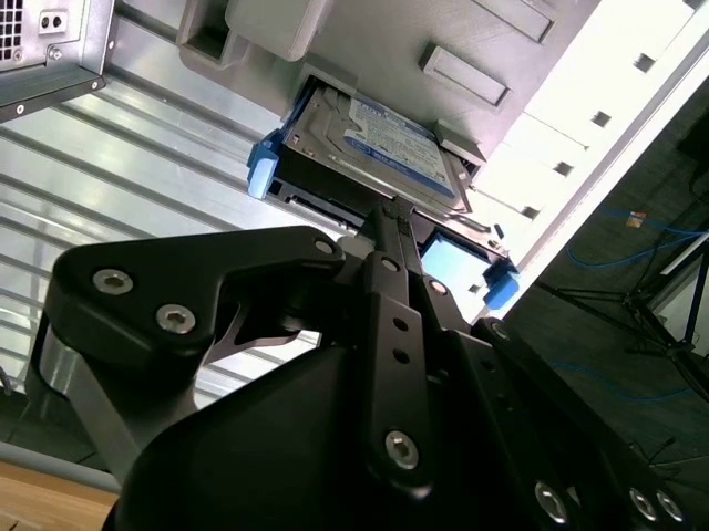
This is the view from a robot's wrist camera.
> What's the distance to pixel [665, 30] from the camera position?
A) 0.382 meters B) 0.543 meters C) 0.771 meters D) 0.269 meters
D)
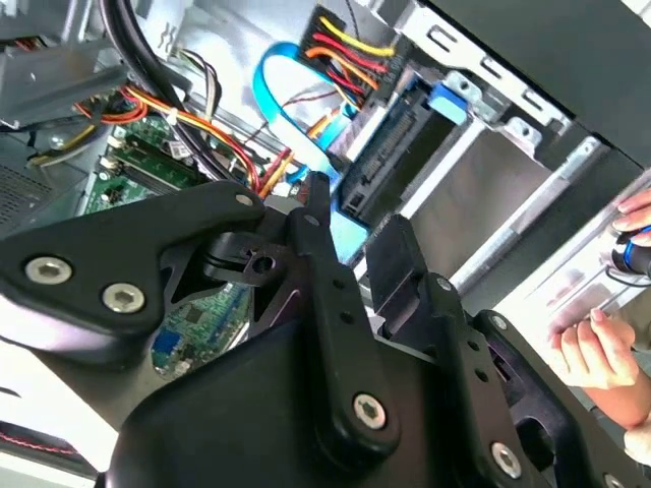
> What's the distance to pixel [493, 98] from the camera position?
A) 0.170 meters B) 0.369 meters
A)
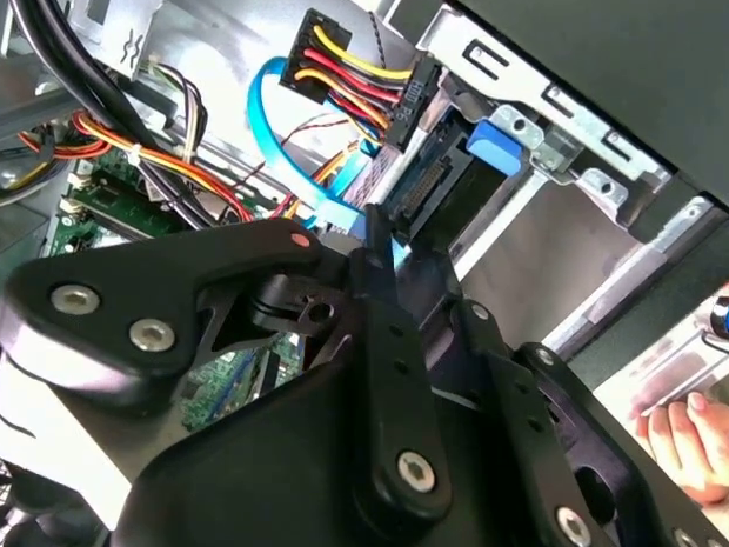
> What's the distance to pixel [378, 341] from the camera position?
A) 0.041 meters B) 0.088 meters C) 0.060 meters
B)
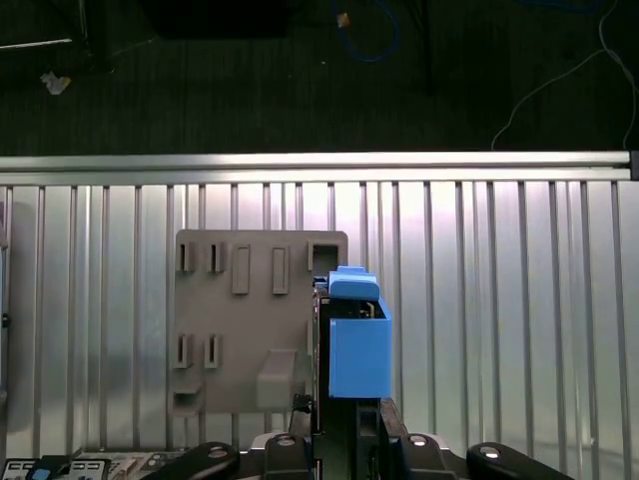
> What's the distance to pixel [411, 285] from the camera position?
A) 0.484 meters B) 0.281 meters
A)
